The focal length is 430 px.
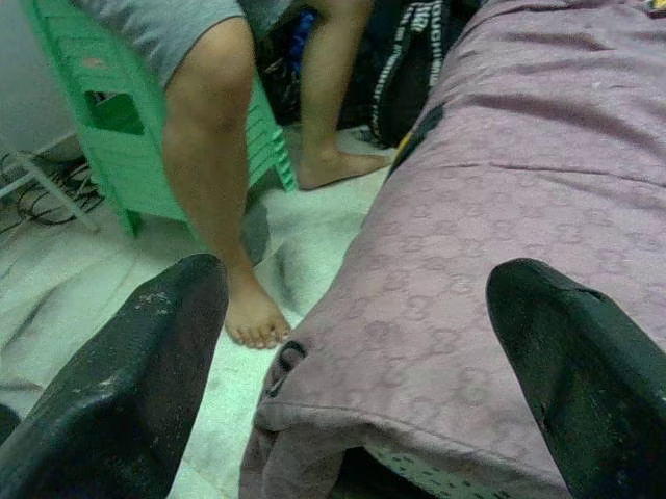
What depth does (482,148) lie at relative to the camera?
313 mm

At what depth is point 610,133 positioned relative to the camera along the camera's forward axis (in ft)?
0.966

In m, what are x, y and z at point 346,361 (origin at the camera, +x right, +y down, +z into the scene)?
(0.005, 0.051, 0.193)

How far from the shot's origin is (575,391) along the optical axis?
0.069 meters

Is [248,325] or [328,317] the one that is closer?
[328,317]

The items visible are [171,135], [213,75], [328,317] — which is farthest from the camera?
[171,135]

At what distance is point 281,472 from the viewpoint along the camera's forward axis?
218 millimetres

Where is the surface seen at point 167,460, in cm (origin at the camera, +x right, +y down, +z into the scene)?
(-2.8, 3.5, 6.9)

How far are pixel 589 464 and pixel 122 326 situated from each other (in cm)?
7.6

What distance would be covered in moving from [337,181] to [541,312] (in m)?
0.974

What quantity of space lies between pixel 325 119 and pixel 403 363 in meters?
0.795

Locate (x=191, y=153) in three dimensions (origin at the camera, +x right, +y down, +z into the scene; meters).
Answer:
(-0.182, -0.120, 0.538)

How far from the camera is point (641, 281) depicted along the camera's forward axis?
0.629 ft

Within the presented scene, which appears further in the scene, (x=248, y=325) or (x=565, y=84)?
(x=248, y=325)

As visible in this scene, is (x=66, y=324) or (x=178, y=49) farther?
(x=66, y=324)

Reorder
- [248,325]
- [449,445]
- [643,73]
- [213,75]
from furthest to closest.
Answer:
[248,325]
[213,75]
[643,73]
[449,445]

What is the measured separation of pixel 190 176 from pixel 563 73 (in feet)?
1.455

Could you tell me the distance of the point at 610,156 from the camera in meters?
0.274

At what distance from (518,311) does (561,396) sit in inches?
0.80

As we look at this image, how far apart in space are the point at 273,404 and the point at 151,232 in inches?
35.42

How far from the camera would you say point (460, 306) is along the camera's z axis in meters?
0.190

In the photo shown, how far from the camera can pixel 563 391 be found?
72 millimetres

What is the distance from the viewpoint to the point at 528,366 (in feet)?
0.280
